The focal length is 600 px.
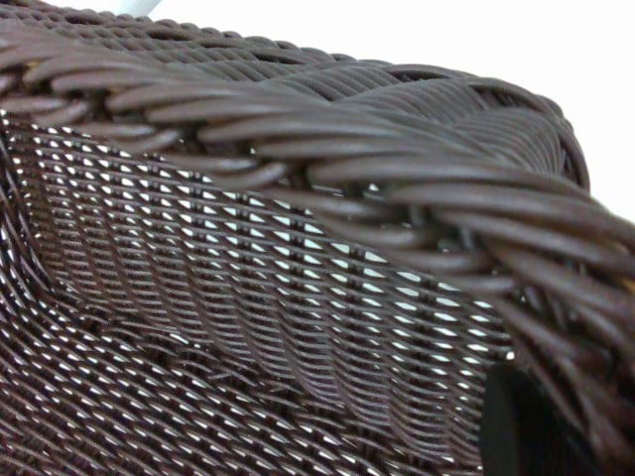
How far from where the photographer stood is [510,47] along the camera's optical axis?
332 millimetres

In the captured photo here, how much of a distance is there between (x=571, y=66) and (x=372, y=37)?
125 mm

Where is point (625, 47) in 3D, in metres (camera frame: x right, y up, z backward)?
(0.154, 0.097, -0.299)

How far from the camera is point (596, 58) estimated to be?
30.6 cm

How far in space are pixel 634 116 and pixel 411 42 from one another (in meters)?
0.135

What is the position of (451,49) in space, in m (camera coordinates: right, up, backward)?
(0.081, 0.113, -0.352)

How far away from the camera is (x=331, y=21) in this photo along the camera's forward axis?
1.325ft

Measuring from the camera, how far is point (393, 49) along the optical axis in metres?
0.375

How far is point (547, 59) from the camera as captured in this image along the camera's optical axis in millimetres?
321

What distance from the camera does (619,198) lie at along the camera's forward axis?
29.7 cm

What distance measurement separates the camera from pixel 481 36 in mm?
342

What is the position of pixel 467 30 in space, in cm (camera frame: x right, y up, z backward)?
(8.9, 12.2, -34.7)

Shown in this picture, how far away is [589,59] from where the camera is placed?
30.9cm

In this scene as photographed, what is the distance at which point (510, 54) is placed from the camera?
33.2 cm

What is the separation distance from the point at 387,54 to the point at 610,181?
15.4cm
